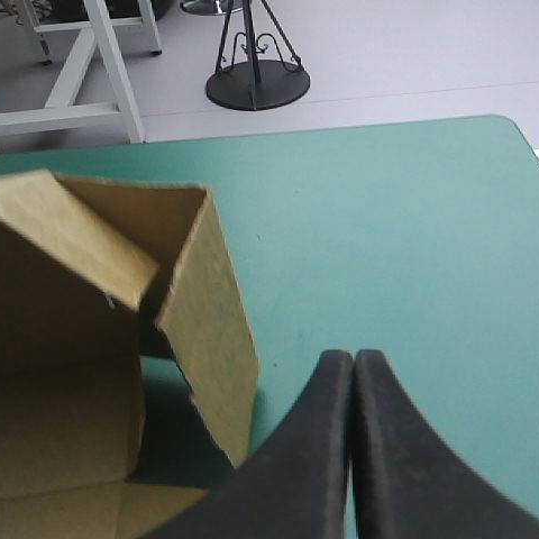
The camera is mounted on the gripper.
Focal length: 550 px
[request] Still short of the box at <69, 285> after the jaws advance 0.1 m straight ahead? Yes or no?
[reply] yes
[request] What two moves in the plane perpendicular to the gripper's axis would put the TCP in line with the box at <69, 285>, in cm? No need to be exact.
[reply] Shift 19 cm to the left and 9 cm down.
